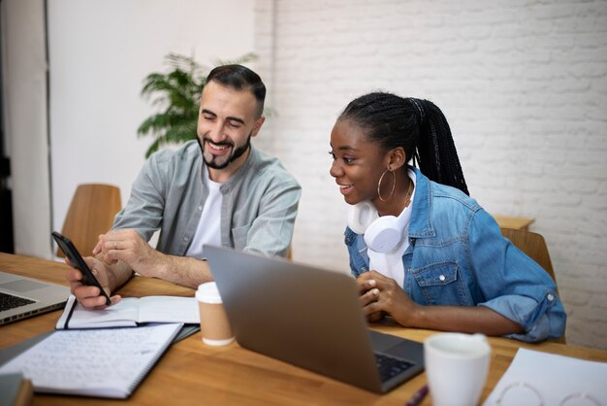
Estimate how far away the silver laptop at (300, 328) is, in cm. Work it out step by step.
Edge pixels: (214, 280), (423, 351)
Real size: about 36.9 cm
Size in the image = sqrt((423 - 214)^2 + (351 - 280)^2) = 221 px
Focal length: about 540 px
Distance from the camera = focal length * real size / size in the image = 540 * 36.9 / 221 = 90.2 cm
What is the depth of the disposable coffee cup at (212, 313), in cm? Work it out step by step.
Edge pixels: (200, 284), (220, 346)
Real size: about 12.9 cm
Size in the image = sqrt((220 - 200)^2 + (346 - 284)^2) = 65 px
Distance from the camera = focal length * real size / size in the image = 540 * 12.9 / 65 = 107.2 cm
